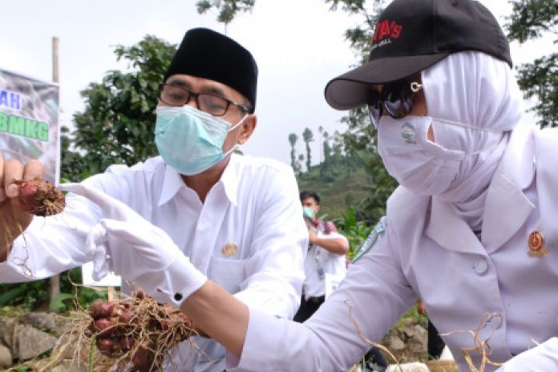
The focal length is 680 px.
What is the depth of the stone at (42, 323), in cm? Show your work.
Edges: (23, 317), (57, 324)
Physical span ≈ 25.7 cm
Apparent span = √((57 - 23)² + (324 - 317)²) = 35 px
Distance from the camera = focal length · physical span / apparent span = 680 · 25.7 / 35 = 499.3 cm
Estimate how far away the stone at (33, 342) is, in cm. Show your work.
Edges: (10, 339), (57, 339)
Physical span ≈ 34.0 cm
Apparent span = 57 - 10 = 47 px
Distance from the camera = focal length · physical span / apparent span = 680 · 34.0 / 47 = 491.9 cm
